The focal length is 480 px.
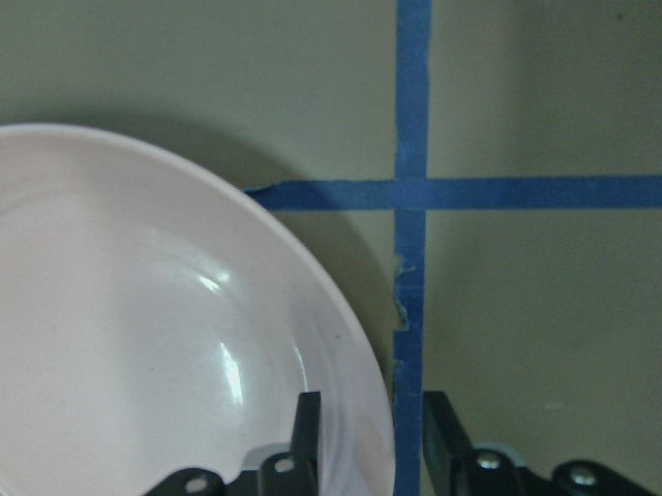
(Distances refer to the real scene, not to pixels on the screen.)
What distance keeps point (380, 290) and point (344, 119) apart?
57 mm

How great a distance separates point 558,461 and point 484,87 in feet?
0.433

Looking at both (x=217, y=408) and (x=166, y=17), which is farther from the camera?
(x=217, y=408)

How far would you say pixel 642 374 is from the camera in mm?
159

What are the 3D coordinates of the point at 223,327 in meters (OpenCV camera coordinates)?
(-0.038, 0.027, 0.166)

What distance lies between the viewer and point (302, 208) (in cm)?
15.7

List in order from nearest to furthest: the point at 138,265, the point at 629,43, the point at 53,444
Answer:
the point at 629,43 < the point at 138,265 < the point at 53,444

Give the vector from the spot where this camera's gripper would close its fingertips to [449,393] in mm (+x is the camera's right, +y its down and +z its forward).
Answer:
(28, -7, 8)

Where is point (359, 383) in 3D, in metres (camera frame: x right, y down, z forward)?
(0.008, 0.044, 0.157)

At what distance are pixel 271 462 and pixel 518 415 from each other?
0.098 m

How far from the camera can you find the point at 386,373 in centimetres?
16.9

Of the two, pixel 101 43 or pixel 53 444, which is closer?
pixel 101 43

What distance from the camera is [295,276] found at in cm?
15.1

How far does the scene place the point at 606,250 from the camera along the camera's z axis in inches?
5.91

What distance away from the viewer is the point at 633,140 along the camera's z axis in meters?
0.141

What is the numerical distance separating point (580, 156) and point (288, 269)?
95 mm

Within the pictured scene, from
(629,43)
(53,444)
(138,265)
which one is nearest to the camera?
(629,43)

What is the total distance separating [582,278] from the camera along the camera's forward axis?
153mm

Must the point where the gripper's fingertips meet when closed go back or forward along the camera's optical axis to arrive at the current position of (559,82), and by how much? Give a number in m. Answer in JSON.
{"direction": "back", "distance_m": 0.021}

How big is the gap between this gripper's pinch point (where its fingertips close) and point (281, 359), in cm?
3.7

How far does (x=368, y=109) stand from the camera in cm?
14.7

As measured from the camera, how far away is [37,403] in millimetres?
180

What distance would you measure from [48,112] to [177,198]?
0.056 meters

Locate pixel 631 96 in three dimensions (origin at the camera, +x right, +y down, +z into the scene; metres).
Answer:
(0.086, -0.044, 0.138)

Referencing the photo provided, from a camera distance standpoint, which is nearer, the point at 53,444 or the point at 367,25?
the point at 367,25

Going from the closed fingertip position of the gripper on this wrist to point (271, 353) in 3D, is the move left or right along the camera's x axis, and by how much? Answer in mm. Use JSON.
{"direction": "left", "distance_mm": 34}

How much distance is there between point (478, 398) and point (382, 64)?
0.116 m
